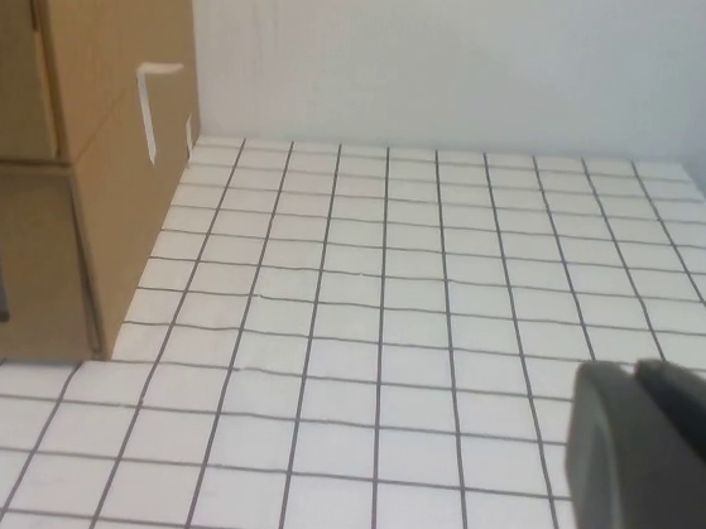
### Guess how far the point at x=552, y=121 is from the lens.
76 cm.

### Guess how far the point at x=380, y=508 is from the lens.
41 cm.

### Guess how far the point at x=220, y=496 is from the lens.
41 cm.

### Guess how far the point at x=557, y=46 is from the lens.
72 cm.

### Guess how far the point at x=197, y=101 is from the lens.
75 cm.

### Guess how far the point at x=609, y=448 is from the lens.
8 cm.

